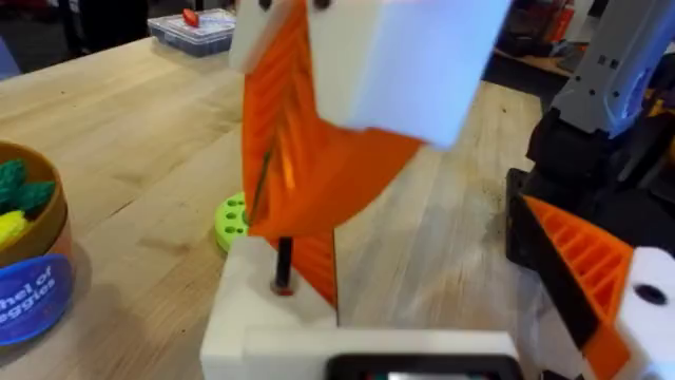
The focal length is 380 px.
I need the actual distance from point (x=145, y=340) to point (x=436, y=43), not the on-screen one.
29.2 centimetres.

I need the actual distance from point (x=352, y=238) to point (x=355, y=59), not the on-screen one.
33.1 centimetres.

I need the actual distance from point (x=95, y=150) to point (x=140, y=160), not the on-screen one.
5.5 centimetres.

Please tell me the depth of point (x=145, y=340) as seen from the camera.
28.3 centimetres.

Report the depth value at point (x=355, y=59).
8.4 centimetres.

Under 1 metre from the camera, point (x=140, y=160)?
Yes.

